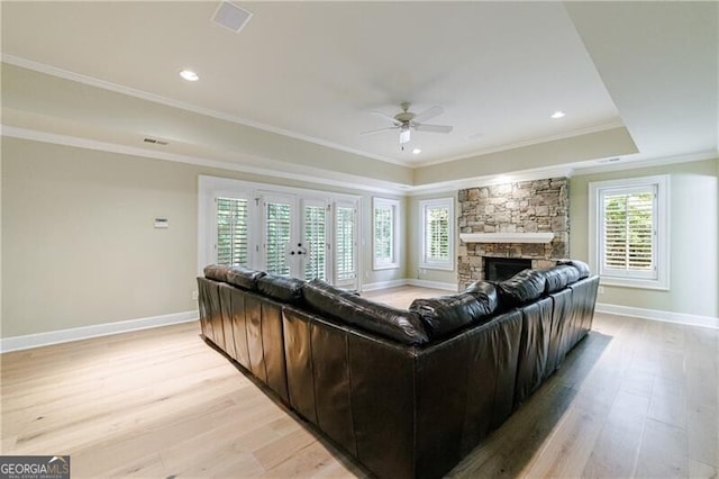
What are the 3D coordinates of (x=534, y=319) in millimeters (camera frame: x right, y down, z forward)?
(1265, 582, 2262)

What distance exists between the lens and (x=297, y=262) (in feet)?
19.7

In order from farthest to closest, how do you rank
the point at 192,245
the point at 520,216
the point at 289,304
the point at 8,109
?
the point at 520,216
the point at 192,245
the point at 8,109
the point at 289,304

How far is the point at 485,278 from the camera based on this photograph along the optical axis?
21.7 feet

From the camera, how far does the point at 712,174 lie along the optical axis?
435 centimetres

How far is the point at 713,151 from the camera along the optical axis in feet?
14.0

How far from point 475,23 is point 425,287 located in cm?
601

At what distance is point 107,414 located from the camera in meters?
2.24

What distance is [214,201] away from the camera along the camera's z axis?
16.1 ft

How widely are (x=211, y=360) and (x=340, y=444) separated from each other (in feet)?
6.37

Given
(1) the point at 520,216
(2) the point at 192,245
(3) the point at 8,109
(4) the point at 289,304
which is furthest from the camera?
(1) the point at 520,216

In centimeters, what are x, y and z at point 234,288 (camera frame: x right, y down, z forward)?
(-119, 47, 298)

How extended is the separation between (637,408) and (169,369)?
391cm

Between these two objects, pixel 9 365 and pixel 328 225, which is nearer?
pixel 9 365

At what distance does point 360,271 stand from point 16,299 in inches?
206

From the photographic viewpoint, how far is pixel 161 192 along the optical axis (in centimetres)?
445

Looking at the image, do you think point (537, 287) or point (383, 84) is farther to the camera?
point (383, 84)

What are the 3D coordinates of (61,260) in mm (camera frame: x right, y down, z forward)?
(-3553, 248, 3721)

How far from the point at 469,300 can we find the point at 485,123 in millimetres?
3645

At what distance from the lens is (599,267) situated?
526 cm

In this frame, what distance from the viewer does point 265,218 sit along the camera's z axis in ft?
18.1

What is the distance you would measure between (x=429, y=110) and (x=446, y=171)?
3359mm

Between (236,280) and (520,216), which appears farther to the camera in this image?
(520,216)
